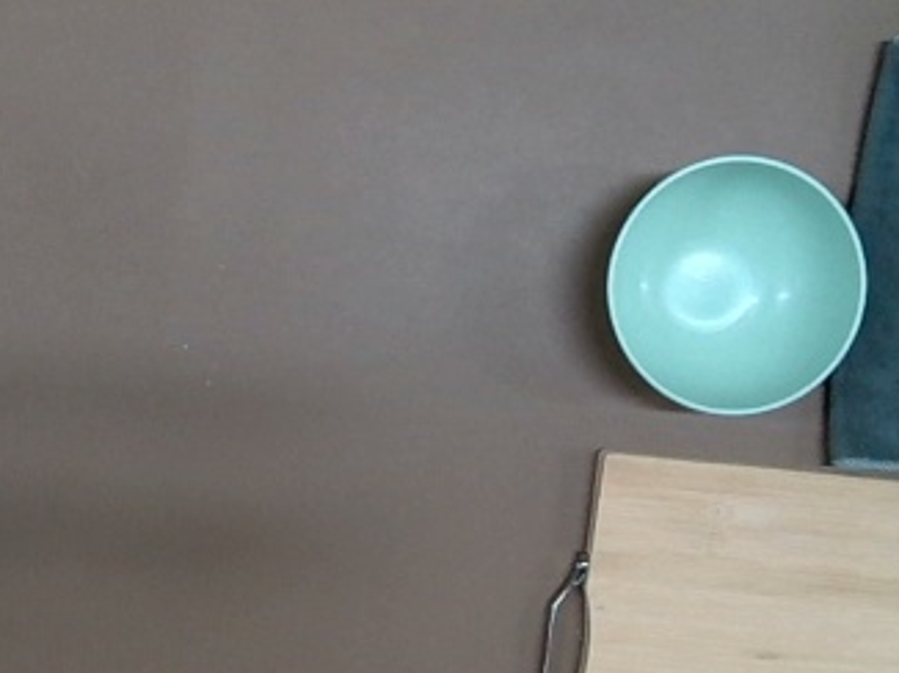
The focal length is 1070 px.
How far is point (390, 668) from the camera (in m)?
0.61
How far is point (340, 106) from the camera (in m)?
0.59
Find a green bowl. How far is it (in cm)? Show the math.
Position in the image: (737, 285)
Opposite edges: (736, 155), (736, 412)
Size in the image = 412 - 155 = 257 px
Physical size ~ 13.4 cm
Distance from the camera = focal length * physical size / size in the image = 1070 * 13.4 / 257 = 55.8 cm
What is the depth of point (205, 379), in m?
0.60
